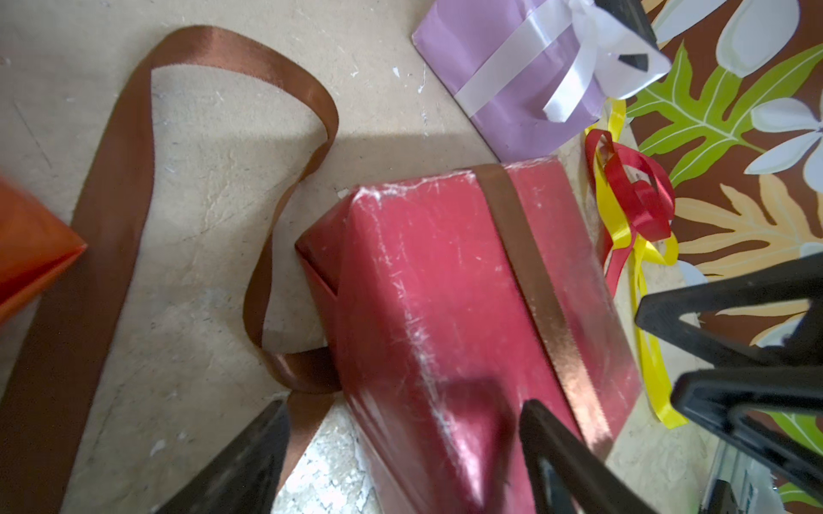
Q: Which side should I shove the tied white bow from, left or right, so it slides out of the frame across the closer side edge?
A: left
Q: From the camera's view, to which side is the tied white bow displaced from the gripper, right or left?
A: right
